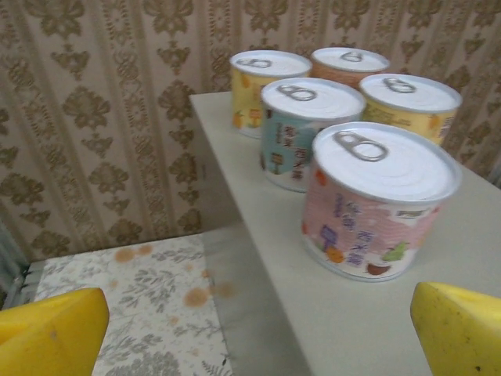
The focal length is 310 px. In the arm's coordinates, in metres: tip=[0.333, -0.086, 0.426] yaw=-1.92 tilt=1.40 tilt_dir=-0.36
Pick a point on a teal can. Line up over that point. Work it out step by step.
Teal can: at (309, 129)
Where the gripper would land: below the image
Gap right in the image: about 0.036 m
Gap up in the image: about 0.130 m
Image right, in the arm's axes = (cos(yaw), sin(yaw)) = (cos(-1.92), sin(-1.92)) = (-0.342, -0.940)
Image up, in the arm's axes = (-sin(yaw), cos(yaw)) = (0.940, -0.342)
Move = gap right * image right + gap up * image up = 0.036 * (-0.342, -0.940) + 0.130 * (0.940, -0.342) = (0.110, -0.078) m
Goal = tip + move = (0.333, -0.086) + (0.110, -0.078) = (0.443, -0.164) m
Distance to move = sqrt(0.110^2 + (-0.078)^2) = 0.135 m
Lined up before moving (within 0.02 m)? 0.135 >= 0.02, so no
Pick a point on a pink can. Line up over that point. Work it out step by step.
Pink can: at (380, 200)
Where the gripper would land: below the image
Gap right in the image: about 0.056 m
Gap up in the image: about 0.052 m
Image right, in the arm's axes = (cos(yaw), sin(yaw)) = (cos(-1.92), sin(-1.92)) = (-0.342, -0.940)
Image up, in the arm's axes = (-sin(yaw), cos(yaw)) = (0.940, -0.342)
Move = gap right * image right + gap up * image up = 0.056 * (-0.342, -0.940) + 0.052 * (0.940, -0.342) = (0.030, -0.070) m
Goal = tip + move = (0.333, -0.086) + (0.030, -0.070) = (0.363, -0.156) m
Distance to move = sqrt(0.030^2 + (-0.070)^2) = 0.076 m
Lined up before moving (within 0.02 m)? 0.076 >= 0.02, so no
